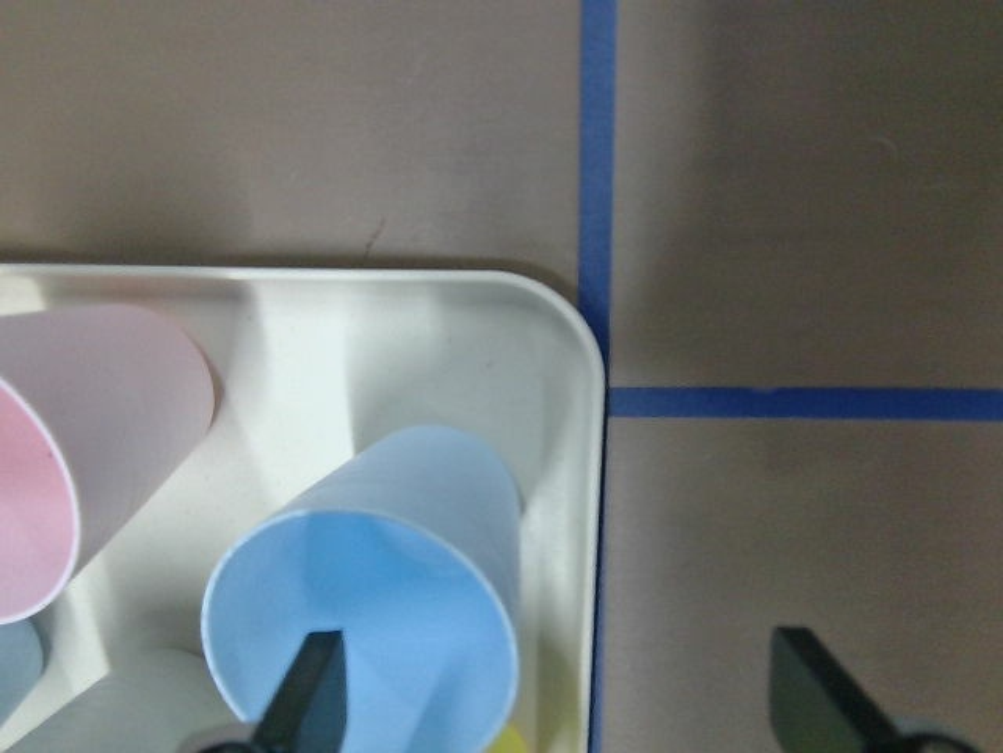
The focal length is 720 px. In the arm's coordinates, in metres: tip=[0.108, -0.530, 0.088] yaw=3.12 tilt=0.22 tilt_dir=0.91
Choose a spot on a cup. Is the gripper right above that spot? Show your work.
Cup: pixel (395, 552)
Going straight down, the gripper lands at: (576, 486)
Offset right in the picture ≈ -0.059 m
Offset up in the picture ≈ -0.022 m
Picture right, in the arm's axes = (cos(yaw), sin(yaw)) = (cos(3.12), sin(3.12)) = (-1.000, 0.022)
Picture up, in the arm's axes = (-sin(yaw), cos(yaw)) = (-0.022, -1.000)
Move = offset right · picture right + offset up · picture up = -0.059 · (-1.000, 0.022) + (-0.022) · (-0.022, -1.000) = (0.059, 0.021) m
Goal = tip + move = (0.108, -0.530) + (0.059, 0.021) = (0.167, -0.509) m
Length of the move = √(0.059² + 0.021²) = 0.063 m
Lined up (within 0.02 m)? 0.063 ≥ 0.02, so no
